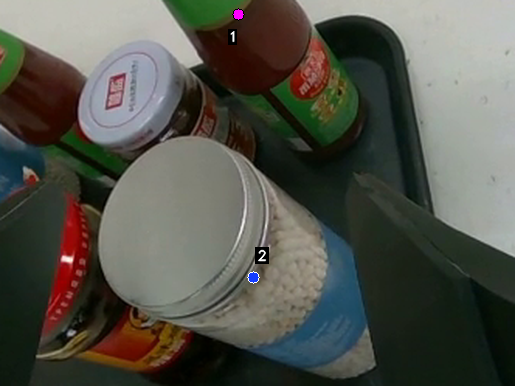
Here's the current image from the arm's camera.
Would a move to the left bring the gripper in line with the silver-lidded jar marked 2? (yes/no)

No

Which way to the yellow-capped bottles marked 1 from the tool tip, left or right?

right

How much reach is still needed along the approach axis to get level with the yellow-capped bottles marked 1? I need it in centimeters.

11.1

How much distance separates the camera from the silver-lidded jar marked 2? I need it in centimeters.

18.4

